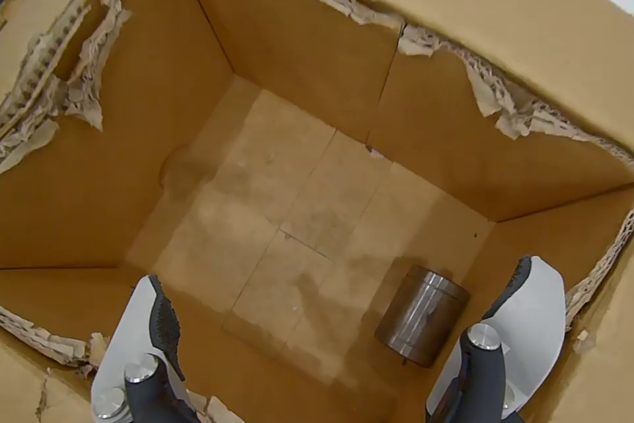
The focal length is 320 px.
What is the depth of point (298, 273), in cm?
29.6
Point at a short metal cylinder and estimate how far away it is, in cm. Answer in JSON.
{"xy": [427, 305], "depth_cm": 25.1}
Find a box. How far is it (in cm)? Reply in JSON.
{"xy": [266, 109], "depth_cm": 30.3}
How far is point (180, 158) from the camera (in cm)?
29.9
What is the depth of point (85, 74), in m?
0.168
